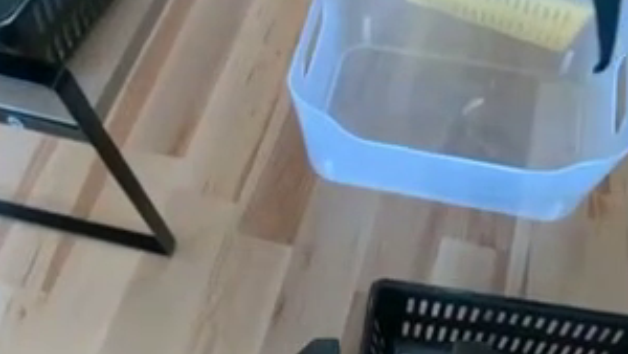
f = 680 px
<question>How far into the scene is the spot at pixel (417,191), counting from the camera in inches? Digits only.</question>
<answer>17.1</answer>
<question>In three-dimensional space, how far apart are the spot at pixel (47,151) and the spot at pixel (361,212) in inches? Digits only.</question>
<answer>8.5</answer>
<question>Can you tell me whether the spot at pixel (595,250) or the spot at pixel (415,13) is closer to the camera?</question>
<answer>spot at pixel (595,250)</answer>
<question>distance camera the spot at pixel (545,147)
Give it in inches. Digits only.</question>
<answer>18.0</answer>
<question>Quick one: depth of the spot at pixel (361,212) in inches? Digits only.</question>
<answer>17.2</answer>
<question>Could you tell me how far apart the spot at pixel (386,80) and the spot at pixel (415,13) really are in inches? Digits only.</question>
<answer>2.5</answer>
